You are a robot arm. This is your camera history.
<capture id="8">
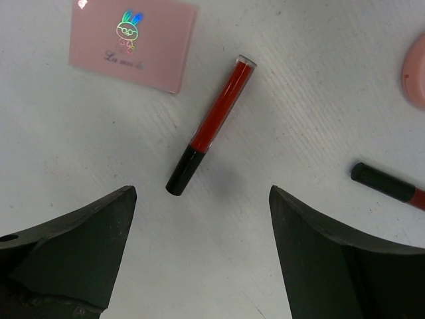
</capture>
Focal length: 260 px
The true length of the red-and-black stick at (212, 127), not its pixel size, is 10.4 cm.
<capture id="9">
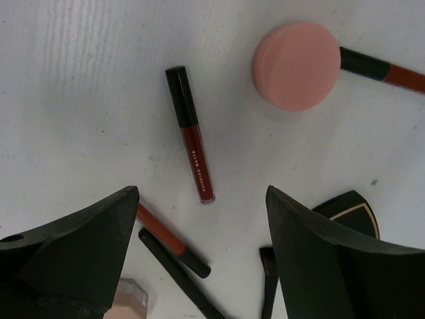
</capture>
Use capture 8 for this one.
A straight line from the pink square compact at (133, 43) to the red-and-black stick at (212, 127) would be 7.1 cm long.
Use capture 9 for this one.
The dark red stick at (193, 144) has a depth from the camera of 18.1 cm.
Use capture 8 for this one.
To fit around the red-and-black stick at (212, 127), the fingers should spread 1.2 cm.
